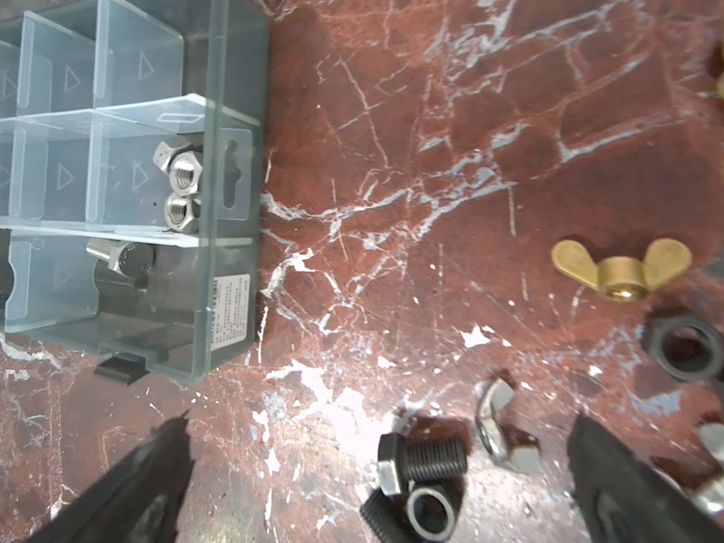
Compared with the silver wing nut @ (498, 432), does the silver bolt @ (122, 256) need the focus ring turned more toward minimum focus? no
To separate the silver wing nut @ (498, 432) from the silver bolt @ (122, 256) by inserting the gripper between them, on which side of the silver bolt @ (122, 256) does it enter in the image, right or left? right
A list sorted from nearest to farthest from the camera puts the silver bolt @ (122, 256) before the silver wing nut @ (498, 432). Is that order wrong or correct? wrong
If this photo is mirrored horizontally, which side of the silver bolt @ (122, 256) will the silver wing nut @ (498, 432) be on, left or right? left
